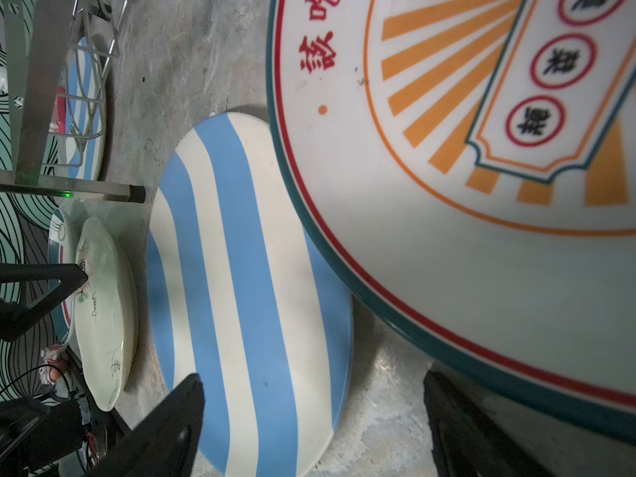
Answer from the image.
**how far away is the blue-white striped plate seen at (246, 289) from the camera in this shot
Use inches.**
Estimated at 6.3 inches.

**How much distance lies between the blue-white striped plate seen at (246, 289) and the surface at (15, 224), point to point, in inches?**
I'd say 26.8 inches.

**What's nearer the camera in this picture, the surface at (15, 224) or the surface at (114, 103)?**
The surface at (114, 103) is closer to the camera.

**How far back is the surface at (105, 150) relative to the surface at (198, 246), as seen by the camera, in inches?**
Around 5.4 inches deeper.

